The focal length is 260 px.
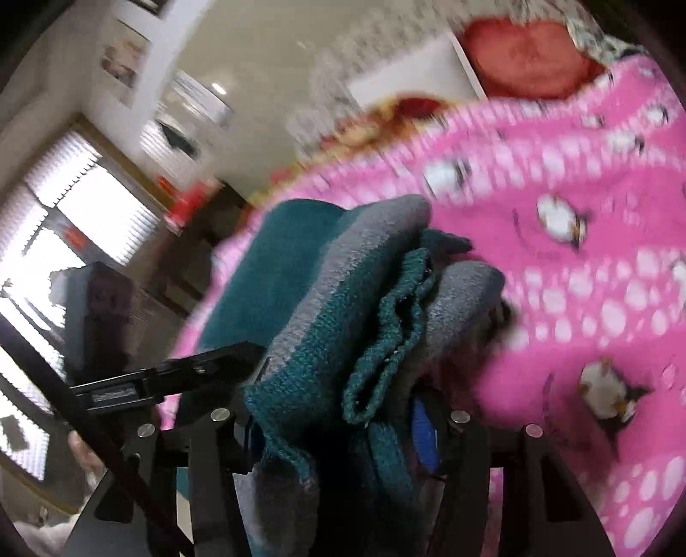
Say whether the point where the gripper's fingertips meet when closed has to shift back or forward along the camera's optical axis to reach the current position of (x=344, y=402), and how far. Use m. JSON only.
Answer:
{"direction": "back", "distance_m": 0.048}

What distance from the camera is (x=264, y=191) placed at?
1727 millimetres

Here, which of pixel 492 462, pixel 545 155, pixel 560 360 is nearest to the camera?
pixel 492 462

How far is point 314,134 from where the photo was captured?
0.877 meters

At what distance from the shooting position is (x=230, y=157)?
4.988 feet

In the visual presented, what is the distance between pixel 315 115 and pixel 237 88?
69.0 centimetres

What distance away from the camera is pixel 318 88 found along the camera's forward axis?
0.764 m

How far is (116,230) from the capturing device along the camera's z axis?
1.747m

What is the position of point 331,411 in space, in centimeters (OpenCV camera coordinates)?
(-0.2, 3.8, 8.1)

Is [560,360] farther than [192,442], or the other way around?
[560,360]

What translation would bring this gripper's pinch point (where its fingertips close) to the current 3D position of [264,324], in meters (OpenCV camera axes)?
(-0.053, -0.016, 0.052)

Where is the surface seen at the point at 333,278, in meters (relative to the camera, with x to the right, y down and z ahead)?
(-0.002, -0.006, 0.100)

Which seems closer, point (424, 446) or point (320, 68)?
point (424, 446)

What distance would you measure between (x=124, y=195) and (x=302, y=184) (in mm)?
2418

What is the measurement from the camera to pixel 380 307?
96mm

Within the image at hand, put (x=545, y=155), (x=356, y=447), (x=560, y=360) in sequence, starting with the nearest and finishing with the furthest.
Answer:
(x=356, y=447) < (x=560, y=360) < (x=545, y=155)

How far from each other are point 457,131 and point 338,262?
15.37 inches

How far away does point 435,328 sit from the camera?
3.73 inches

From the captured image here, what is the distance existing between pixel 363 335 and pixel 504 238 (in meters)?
0.159

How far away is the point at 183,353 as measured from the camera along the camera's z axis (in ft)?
1.580

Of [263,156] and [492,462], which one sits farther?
[263,156]

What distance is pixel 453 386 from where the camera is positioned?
0.454 feet

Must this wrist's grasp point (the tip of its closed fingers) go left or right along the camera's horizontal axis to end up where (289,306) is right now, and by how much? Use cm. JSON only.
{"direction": "left", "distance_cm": 3.6}

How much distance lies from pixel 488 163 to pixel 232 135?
1690mm

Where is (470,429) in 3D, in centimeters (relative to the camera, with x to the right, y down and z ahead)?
(4.1, 4.2, 6.7)

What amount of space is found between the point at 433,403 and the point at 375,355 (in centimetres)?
2.8

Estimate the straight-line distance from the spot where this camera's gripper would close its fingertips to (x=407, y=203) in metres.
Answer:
0.096
